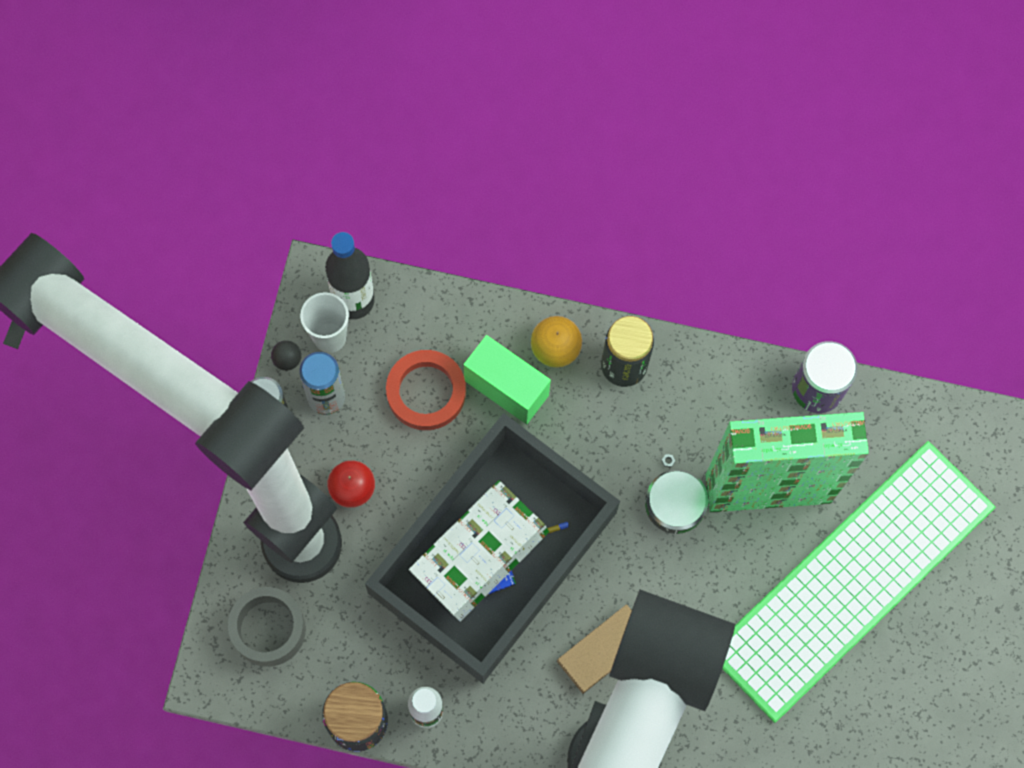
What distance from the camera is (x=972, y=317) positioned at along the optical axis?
361.3 centimetres

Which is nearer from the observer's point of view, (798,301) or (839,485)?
(839,485)

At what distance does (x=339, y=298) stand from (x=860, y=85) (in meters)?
1.442

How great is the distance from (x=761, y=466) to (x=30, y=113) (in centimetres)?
182.3

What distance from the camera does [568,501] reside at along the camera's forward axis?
2.730m

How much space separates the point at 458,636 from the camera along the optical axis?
2.675 meters

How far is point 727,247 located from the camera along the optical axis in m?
3.645

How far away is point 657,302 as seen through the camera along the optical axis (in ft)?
11.852

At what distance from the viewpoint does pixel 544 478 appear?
273.9cm

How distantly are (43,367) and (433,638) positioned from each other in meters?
1.260

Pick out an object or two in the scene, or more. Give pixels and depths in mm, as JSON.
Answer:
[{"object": "jar", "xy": [355, 716], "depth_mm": 2537}]

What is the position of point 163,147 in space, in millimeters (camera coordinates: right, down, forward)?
(-652, -442, 3685)

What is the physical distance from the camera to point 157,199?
11.993ft

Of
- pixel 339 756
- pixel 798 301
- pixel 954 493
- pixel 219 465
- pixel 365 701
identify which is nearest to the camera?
pixel 219 465

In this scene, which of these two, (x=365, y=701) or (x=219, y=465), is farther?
(x=365, y=701)

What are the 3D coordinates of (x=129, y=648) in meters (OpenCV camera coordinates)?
(-0.664, 0.459, 3.418)

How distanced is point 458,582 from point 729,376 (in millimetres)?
502

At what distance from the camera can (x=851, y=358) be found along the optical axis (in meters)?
2.683
